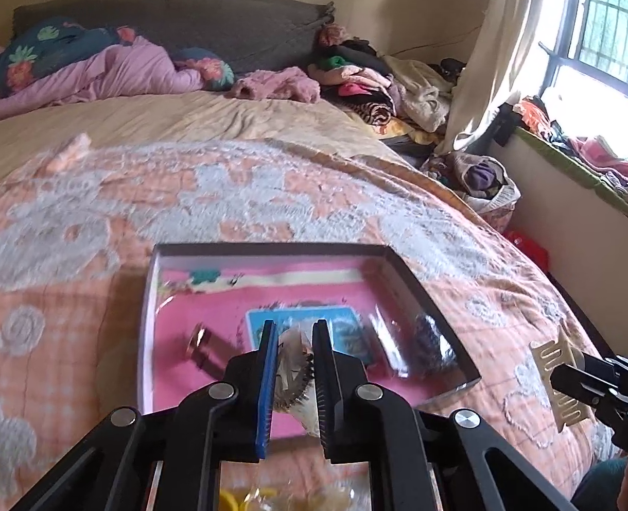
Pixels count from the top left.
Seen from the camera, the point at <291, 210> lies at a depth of 51.6 cm.
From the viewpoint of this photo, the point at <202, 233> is 41.3 cm away.
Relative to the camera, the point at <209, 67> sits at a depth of 121.8 cm.
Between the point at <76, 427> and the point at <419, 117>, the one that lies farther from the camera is the point at <419, 117>.
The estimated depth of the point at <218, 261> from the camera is 35.9 cm.
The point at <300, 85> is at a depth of 133.3 cm.
